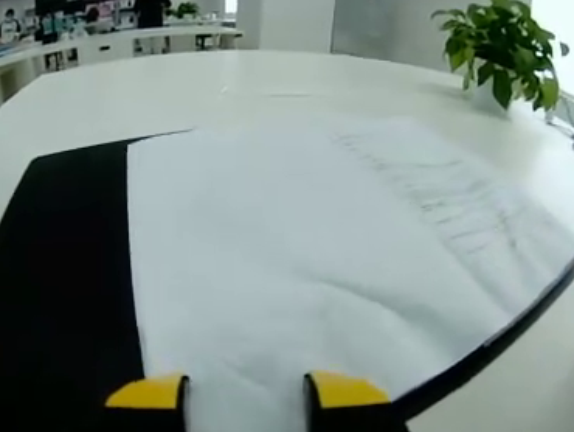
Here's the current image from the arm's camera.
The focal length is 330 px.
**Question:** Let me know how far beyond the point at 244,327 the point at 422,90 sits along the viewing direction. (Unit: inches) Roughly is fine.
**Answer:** About 23 in

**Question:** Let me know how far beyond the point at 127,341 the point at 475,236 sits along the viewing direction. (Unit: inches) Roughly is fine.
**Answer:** About 3 in

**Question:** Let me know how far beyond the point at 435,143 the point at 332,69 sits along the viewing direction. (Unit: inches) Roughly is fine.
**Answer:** About 16 in

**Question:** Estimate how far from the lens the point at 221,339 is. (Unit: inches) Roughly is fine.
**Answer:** About 5 in

